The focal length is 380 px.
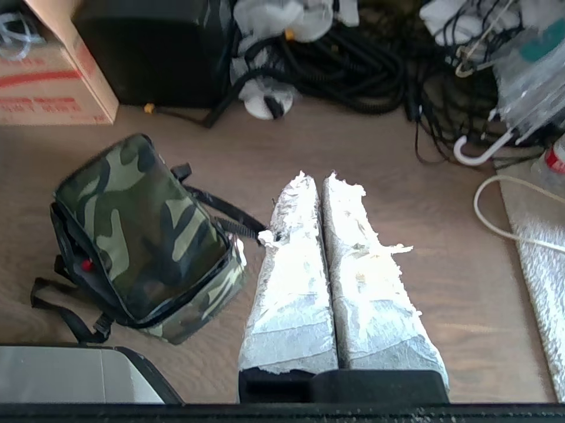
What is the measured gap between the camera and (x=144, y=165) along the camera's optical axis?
650 millimetres

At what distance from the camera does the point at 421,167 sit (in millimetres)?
839

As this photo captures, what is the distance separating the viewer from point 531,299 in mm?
704

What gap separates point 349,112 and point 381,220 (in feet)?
0.946

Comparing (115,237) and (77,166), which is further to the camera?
(77,166)

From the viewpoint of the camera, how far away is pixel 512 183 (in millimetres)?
807

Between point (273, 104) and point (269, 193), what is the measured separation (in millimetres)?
231

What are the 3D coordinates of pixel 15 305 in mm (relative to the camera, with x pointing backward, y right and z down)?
(-739, -519, 182)

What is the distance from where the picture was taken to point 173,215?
0.607 meters

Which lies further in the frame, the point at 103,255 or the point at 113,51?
the point at 113,51

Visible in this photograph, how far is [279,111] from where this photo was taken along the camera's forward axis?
905 mm

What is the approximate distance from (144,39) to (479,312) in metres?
0.829

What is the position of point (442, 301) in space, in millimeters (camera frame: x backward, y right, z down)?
(-709, 301, 169)

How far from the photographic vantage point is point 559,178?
77.2 cm

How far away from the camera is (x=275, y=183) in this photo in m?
0.833

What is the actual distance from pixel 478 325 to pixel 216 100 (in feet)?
2.384

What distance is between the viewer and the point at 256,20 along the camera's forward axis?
915 mm

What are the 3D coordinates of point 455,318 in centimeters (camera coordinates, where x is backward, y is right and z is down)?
(-69.4, 31.7, 19.8)

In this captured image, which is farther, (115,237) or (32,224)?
(32,224)

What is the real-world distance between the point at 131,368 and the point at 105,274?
0.628 ft

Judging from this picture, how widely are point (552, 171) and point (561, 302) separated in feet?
0.856
